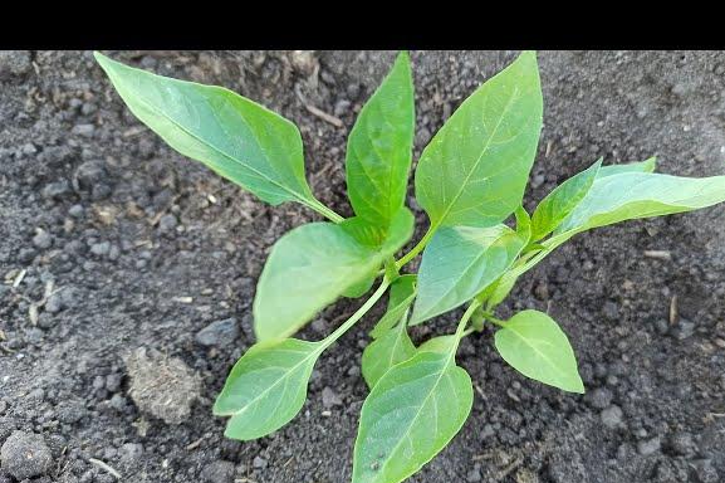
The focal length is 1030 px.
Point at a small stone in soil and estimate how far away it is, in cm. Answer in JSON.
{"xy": [162, 385], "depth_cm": 36.2}
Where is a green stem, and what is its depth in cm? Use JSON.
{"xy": [356, 315], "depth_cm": 31.9}
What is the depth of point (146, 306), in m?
0.38
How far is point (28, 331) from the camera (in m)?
0.37
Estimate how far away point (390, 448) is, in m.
0.30
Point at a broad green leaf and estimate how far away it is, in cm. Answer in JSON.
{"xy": [648, 199], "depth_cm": 29.2}
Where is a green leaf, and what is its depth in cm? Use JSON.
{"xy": [219, 131], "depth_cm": 29.4}
